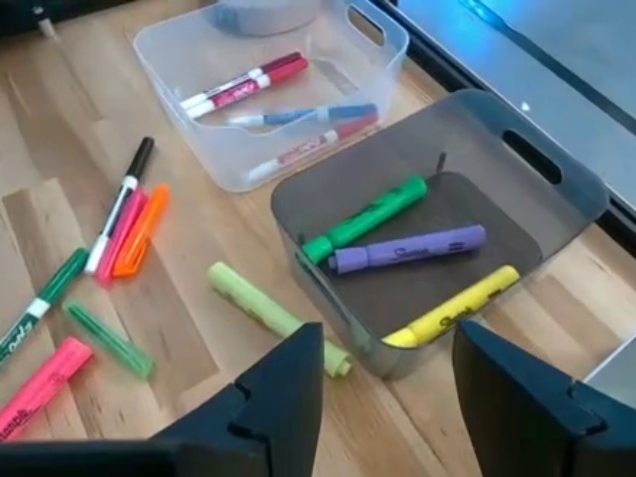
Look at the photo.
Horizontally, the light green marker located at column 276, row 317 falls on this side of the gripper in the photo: left
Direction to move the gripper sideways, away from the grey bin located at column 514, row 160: left.
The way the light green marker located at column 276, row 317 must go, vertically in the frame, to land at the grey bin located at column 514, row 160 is up.
